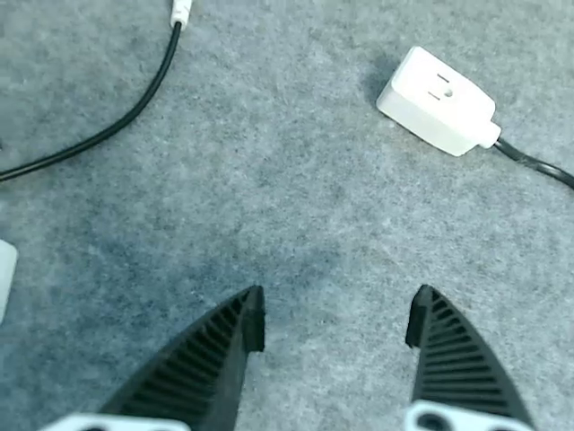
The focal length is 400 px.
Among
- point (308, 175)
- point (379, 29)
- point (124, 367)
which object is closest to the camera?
point (124, 367)

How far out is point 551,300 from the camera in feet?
0.583

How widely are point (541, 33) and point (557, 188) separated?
106mm

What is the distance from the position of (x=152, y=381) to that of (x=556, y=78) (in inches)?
10.08

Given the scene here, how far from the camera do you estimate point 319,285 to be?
6.38 inches

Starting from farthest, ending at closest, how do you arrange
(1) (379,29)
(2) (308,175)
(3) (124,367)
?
(1) (379,29)
(2) (308,175)
(3) (124,367)

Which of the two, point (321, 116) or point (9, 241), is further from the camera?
point (321, 116)

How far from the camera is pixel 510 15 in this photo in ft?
0.799

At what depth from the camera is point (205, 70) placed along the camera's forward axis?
0.616 feet

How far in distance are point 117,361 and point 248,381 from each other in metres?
0.046

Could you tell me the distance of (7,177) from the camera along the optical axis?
151 millimetres

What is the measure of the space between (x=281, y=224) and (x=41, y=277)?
0.090 m

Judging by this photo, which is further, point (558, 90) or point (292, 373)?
point (558, 90)

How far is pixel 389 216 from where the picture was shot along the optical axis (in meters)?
0.178

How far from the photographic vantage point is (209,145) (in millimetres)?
175

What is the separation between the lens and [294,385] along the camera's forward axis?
0.485 ft

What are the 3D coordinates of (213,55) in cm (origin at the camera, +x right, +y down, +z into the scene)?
(-3.9, -7.6, 19.1)

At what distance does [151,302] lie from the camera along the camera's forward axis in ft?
0.488

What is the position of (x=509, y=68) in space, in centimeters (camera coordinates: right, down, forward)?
(11.9, -8.2, 22.6)

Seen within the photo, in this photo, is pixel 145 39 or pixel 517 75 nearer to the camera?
pixel 145 39

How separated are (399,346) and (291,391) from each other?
0.151ft

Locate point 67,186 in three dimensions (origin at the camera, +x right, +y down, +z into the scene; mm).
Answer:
(-89, -12, 158)
